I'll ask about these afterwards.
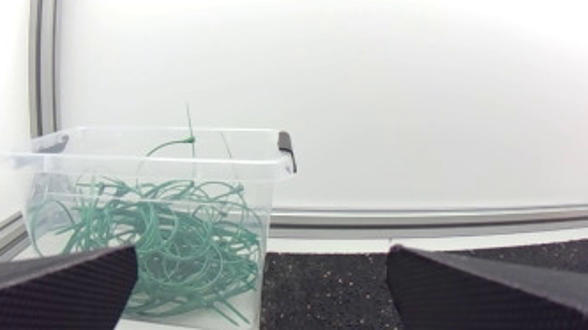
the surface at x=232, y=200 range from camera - 32.1 cm
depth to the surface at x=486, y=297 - 6.5 cm
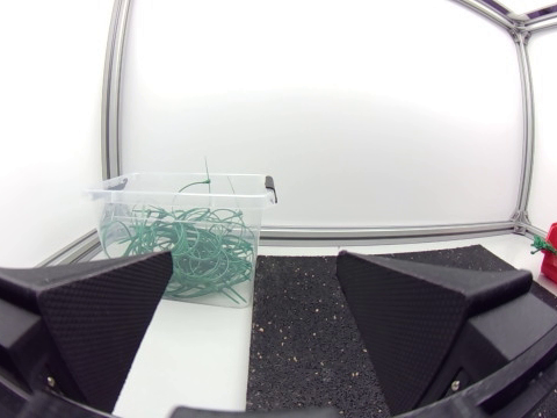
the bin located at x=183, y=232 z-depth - 32.5 cm
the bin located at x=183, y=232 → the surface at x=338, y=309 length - 24.2 cm
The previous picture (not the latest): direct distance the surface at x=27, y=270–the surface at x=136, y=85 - 58.8 cm
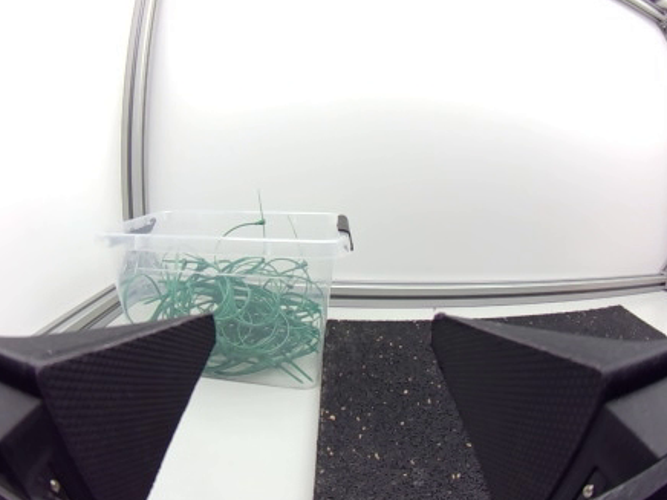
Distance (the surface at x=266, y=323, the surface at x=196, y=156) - 39.7 cm
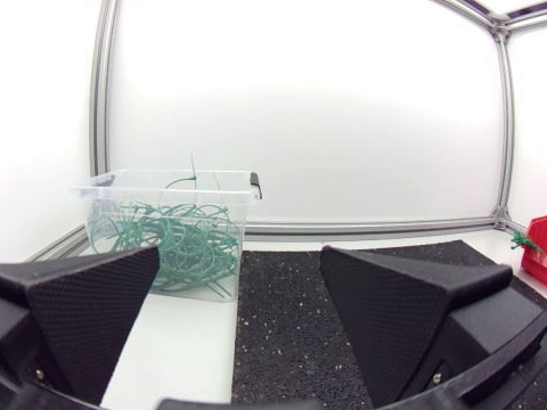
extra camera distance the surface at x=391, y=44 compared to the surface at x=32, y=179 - 24.6 cm
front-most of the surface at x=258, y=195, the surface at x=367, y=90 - The surface at x=258, y=195
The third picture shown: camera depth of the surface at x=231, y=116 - 57.7 cm
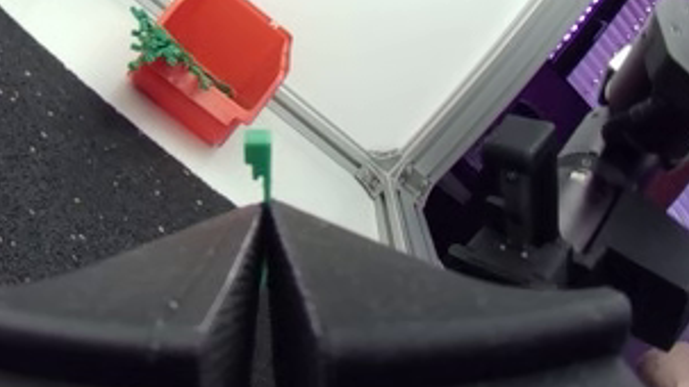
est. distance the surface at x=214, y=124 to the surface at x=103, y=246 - 25.4 cm
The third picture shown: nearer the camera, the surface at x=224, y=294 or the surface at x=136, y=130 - The surface at x=224, y=294
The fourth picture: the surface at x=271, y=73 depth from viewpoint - 55.8 cm
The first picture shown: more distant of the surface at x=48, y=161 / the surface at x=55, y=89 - The surface at x=55, y=89
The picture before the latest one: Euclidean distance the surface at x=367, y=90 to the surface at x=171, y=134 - 51.0 cm
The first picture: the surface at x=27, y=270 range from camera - 5.9 cm
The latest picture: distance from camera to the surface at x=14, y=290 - 4.4 cm
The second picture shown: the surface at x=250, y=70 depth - 55.0 cm
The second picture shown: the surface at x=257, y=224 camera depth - 32.6 cm
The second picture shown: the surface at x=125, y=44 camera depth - 49.6 cm
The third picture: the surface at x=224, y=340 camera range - 35.3 cm
